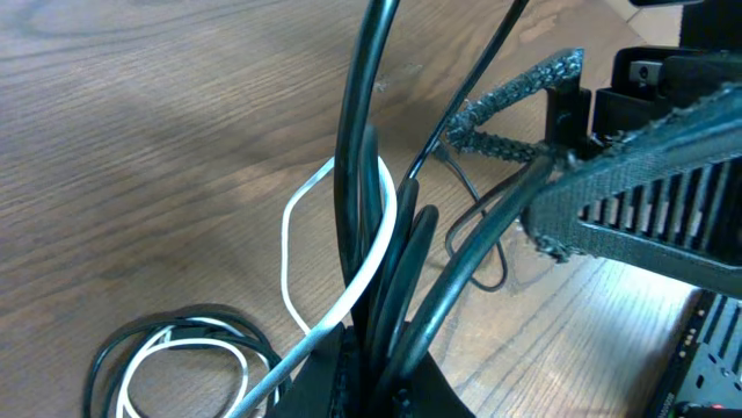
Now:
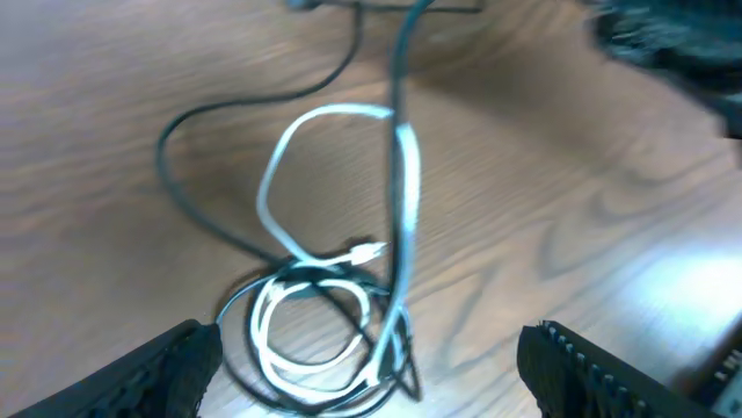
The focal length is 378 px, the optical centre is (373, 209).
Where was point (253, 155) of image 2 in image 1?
[220, 221]
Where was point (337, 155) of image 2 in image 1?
[302, 208]
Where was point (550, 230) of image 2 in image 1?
[510, 246]
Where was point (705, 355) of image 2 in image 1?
[666, 338]
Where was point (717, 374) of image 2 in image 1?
[680, 353]
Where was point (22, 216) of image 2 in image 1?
out of view
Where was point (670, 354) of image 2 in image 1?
[638, 342]
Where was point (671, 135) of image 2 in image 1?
hidden
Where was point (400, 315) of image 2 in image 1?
hidden
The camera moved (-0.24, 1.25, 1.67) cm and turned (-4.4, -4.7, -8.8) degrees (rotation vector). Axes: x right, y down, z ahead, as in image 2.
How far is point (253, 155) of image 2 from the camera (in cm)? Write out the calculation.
Match in image 1: (220, 221)
Lens distortion: small
Corrected for the turn = (220, 221) rotated by (4.4, 4.7, 8.8) degrees = (257, 172)
Parallax in y = 172 - 155 = 17 px
Pixels from centre = 172 - 209 = -37 px
Depth = (focal length * move down - pixels from centre * move ahead) / parallax = (378 * 1.25 - (-37) * 1.67) / 17 = (472.5 - (-61.79)) / 17 = 534.29 / 17 = 31.4 cm
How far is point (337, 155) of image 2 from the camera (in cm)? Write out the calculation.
Match in image 1: (302, 208)
Lens distortion: small
Corrected for the turn = (302, 208) rotated by (4.4, 4.7, 8.8) degrees = (337, 171)
Parallax in y = 171 - 155 = 16 px
Pixels from centre = 171 - 209 = -38 px
Depth = (focal length * move down - pixels from centre * move ahead) / parallax = (378 * 1.25 - (-38) * 1.67) / 16 = (472.5 - (-63.46)) / 16 = 535.96 / 16 = 33.5 cm
